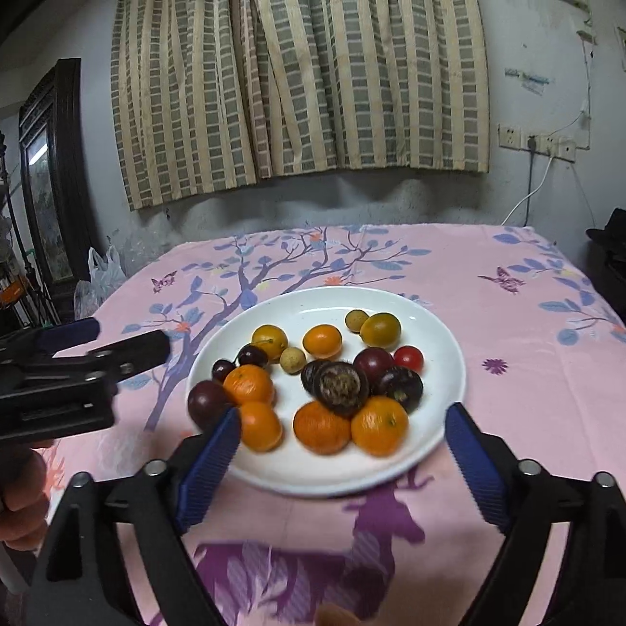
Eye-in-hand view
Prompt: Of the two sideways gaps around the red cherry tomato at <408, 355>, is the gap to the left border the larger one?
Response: yes

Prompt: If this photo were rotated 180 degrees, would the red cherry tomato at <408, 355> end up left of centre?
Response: yes

